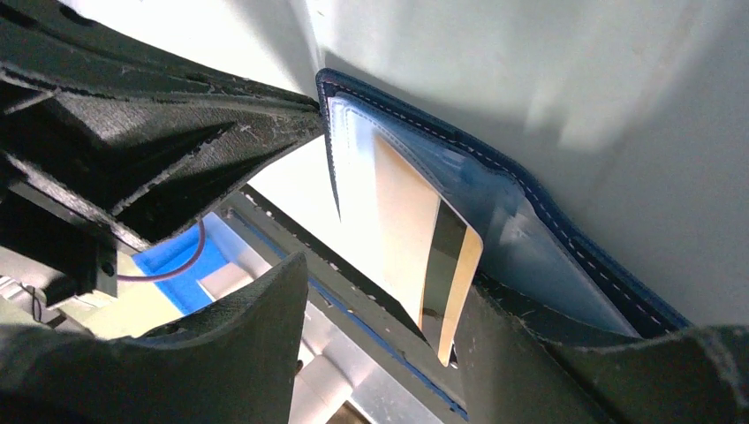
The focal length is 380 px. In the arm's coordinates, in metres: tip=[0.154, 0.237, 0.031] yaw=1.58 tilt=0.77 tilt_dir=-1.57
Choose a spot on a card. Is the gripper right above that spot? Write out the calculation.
Card: pixel (411, 238)
Where the gripper would land: (385, 249)
Error right in the image ≈ 0.012 m
Error up in the image ≈ 0.019 m
Image right, in the arm's axes = (cos(yaw), sin(yaw)) = (cos(1.58), sin(1.58)) = (-0.009, 1.000)
Image up, in the arm's axes = (-sin(yaw), cos(yaw)) = (-1.000, -0.009)
Move = error right × image right + error up × image up = 0.012 × (-0.009, 1.000) + 0.019 × (-1.000, -0.009) = (-0.019, 0.012) m
Target = tip + move = (0.154, 0.237) + (-0.019, 0.012) = (0.135, 0.249) m
Length of the move = √((-0.019)² + 0.012²) = 0.022 m
Lined up (within 0.02 m)? 0.022 ≥ 0.02, so no
